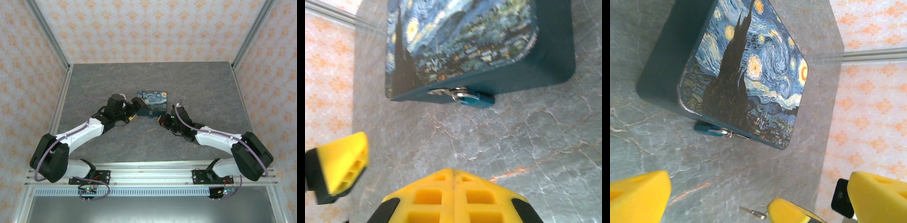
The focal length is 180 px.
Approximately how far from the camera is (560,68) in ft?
0.38

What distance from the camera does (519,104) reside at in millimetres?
166

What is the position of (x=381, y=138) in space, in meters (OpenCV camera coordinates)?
(-0.163, 0.063, 0.396)

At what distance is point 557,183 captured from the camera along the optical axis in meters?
0.14

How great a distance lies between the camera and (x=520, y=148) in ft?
0.53

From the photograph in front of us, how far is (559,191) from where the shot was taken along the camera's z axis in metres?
0.14

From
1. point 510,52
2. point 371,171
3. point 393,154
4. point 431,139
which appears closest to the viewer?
point 510,52

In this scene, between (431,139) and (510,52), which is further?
(431,139)

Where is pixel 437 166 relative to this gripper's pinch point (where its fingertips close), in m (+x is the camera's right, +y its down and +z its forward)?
(-0.025, 0.042, 0.153)

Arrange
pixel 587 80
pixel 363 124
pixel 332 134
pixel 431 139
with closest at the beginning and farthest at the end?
pixel 587 80
pixel 431 139
pixel 363 124
pixel 332 134

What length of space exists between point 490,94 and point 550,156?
0.08m

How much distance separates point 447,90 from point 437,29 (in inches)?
1.87

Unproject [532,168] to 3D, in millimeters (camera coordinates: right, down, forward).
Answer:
(66, 49, 153)

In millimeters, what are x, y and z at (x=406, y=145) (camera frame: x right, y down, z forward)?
(-84, 61, 312)

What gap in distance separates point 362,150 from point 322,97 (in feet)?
1.81

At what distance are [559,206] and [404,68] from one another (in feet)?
0.58

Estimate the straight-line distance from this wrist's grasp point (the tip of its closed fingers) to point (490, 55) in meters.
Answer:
0.07

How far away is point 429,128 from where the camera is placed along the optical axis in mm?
266

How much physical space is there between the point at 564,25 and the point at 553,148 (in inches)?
3.54

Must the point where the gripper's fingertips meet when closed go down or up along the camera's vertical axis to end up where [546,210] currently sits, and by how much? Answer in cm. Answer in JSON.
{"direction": "down", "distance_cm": 4.5}

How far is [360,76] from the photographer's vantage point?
0.55 metres

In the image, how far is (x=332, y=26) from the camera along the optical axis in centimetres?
65.7

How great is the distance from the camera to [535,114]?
15.4cm

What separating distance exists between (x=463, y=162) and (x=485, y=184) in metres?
0.14

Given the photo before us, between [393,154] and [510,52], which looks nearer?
[510,52]

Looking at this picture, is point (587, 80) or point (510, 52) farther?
point (587, 80)

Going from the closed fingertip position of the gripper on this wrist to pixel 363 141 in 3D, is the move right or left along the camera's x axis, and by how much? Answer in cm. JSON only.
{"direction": "left", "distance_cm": 9.5}
